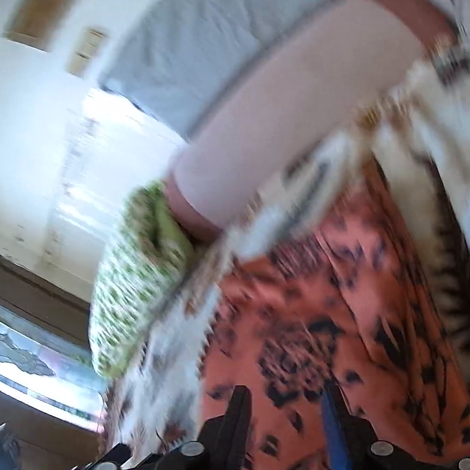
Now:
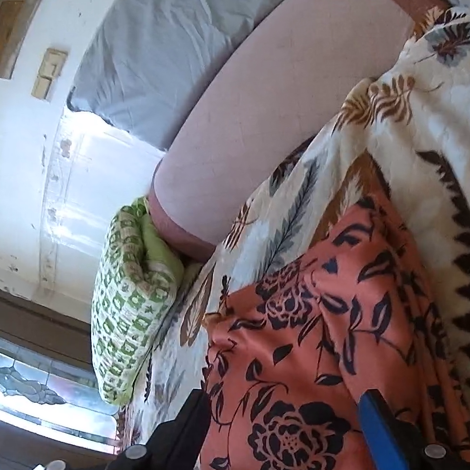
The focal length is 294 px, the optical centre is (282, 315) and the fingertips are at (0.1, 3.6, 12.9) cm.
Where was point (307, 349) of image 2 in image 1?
[317, 294]
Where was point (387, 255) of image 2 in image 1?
[385, 223]
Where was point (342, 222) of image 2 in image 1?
[347, 204]
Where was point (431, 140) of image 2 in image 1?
[424, 146]
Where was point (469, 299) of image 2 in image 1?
[443, 256]
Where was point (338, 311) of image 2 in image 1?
[344, 258]
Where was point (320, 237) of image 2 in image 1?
[327, 219]
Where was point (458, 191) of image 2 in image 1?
[440, 184]
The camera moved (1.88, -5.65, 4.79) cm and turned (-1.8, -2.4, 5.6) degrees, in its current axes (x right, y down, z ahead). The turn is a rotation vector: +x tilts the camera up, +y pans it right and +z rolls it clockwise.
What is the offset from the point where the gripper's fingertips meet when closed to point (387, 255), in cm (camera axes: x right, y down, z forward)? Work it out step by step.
Match in image 1: (385, 223)
Lens distortion: too large to triangulate
Depth by eye ≈ 16.8 cm
Right of the camera ≈ 6.4 cm
Down from the camera ≈ -3.7 cm
From the fingertips = (right, down, depth) - fingertips = (6.4, -3.7, 16.8) - (0.1, 3.6, 12.9) = (6.3, -7.3, 3.9) cm
Would closing now pinch that exact spot? no
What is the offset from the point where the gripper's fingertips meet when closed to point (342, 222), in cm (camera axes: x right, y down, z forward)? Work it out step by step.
Match in image 1: (347, 204)
Lens distortion: too large to triangulate
Depth by eye ≈ 22.9 cm
Right of the camera ≈ 4.9 cm
Down from the camera ≈ -7.6 cm
From the fingertips = (right, down, depth) - fingertips = (4.9, -7.6, 22.9) - (0.1, 3.6, 12.9) = (4.8, -11.2, 10.0) cm
Would closing now pinch that exact spot? no
